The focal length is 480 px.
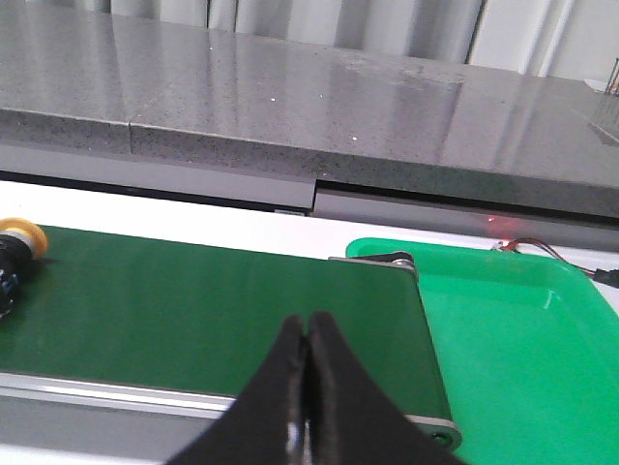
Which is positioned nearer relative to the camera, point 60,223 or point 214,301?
point 214,301

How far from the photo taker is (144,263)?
0.38 meters

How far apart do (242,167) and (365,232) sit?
0.568 feet

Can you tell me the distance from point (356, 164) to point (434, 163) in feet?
0.31

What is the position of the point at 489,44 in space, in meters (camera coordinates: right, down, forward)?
(0.409, -0.394, 1.070)

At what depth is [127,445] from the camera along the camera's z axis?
12.14 inches

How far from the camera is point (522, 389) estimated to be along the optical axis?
408 millimetres

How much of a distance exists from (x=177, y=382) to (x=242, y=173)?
33.9 cm

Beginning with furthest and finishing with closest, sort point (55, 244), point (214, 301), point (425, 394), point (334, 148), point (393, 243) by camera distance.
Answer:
point (334, 148)
point (393, 243)
point (55, 244)
point (214, 301)
point (425, 394)

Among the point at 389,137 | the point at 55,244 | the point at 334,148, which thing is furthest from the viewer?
the point at 389,137

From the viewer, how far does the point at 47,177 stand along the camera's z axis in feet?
1.98

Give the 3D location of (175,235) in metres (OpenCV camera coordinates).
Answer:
(-0.148, 0.016, 0.541)

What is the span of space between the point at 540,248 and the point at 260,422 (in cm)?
62.3

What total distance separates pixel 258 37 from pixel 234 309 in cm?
84.3

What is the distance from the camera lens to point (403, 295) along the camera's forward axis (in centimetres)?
38.4

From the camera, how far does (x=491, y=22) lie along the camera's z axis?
104.8 centimetres

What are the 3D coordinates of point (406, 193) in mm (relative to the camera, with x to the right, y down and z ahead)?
(128, -36, 608)

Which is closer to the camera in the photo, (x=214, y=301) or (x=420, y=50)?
(x=214, y=301)

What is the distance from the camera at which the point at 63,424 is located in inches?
11.82

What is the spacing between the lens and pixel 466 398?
0.39 meters

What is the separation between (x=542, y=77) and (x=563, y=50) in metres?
0.07

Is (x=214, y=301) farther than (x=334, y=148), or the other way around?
(x=334, y=148)

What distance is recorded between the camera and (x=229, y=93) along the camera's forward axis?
2.281 feet
